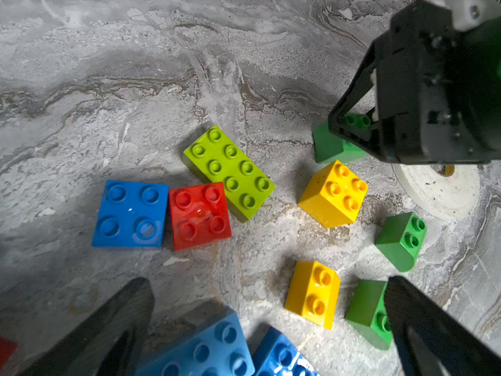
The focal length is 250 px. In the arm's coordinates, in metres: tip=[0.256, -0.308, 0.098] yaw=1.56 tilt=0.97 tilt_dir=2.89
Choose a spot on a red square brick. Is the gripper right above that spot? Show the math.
Red square brick: pixel (198, 204)
Spot straight below the gripper: (228, 288)
Error right in the image ~ -0.028 m
Error up in the image ~ 0.042 m
Image right, in the arm's axes = (cos(yaw), sin(yaw)) = (cos(1.56), sin(1.56)) = (0.011, 1.000)
Image up, in the arm's axes = (-sin(yaw), cos(yaw)) = (-1.000, 0.011)
Move = error right * image right + error up * image up = -0.028 * (0.011, 1.000) + 0.042 * (-1.000, 0.011) = (-0.042, -0.028) m
New position = tip + move = (0.256, -0.308) + (-0.042, -0.028) = (0.214, -0.336) m
Length of the move = sqrt((-0.042)**2 + (-0.028)**2) = 0.050 m
Lined up (within 0.02 m)? 0.050 >= 0.02, so no
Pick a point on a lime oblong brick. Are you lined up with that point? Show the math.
Lime oblong brick: pixel (218, 162)
Spot straight below the gripper: (228, 288)
Error right in the image ~ -0.018 m
Error up in the image ~ 0.074 m
Image right, in the arm's axes = (cos(yaw), sin(yaw)) = (cos(1.56), sin(1.56)) = (0.011, 1.000)
Image up, in the arm's axes = (-sin(yaw), cos(yaw)) = (-1.000, 0.011)
Move = error right * image right + error up * image up = -0.018 * (0.011, 1.000) + 0.074 * (-1.000, 0.011) = (-0.074, -0.017) m
New position = tip + move = (0.256, -0.308) + (-0.074, -0.017) = (0.182, -0.325) m
Length of the move = sqrt((-0.074)**2 + (-0.017)**2) = 0.076 m
Lined up (within 0.02 m)? 0.076 >= 0.02, so no
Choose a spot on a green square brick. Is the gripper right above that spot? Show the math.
Green square brick: pixel (367, 317)
Spot straight below the gripper: (228, 288)
Error right in the image ~ 0.092 m
Error up in the image ~ -0.017 m
Image right, in the arm's axes = (cos(yaw), sin(yaw)) = (cos(1.56), sin(1.56)) = (0.011, 1.000)
Image up, in the arm's axes = (-sin(yaw), cos(yaw)) = (-1.000, 0.011)
Move = error right * image right + error up * image up = 0.092 * (0.011, 1.000) + (-0.017) * (-1.000, 0.011) = (0.018, 0.092) m
New position = tip + move = (0.256, -0.308) + (0.018, 0.092) = (0.274, -0.216) m
Length of the move = sqrt(0.018**2 + 0.092**2) = 0.094 m
Lined up (within 0.02 m)? 0.094 >= 0.02, so no
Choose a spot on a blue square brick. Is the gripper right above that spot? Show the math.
Blue square brick: pixel (134, 203)
Spot straight below the gripper: (228, 288)
Error right in the image ~ -0.062 m
Error up in the image ~ 0.039 m
Image right, in the arm's axes = (cos(yaw), sin(yaw)) = (cos(1.56), sin(1.56)) = (0.011, 1.000)
Image up, in the arm's axes = (-sin(yaw), cos(yaw)) = (-1.000, 0.011)
Move = error right * image right + error up * image up = -0.062 * (0.011, 1.000) + 0.039 * (-1.000, 0.011) = (-0.040, -0.062) m
New position = tip + move = (0.256, -0.308) + (-0.040, -0.062) = (0.216, -0.370) m
Length of the move = sqrt((-0.040)**2 + (-0.062)**2) = 0.074 m
Lined up (within 0.02 m)? 0.074 >= 0.02, so no
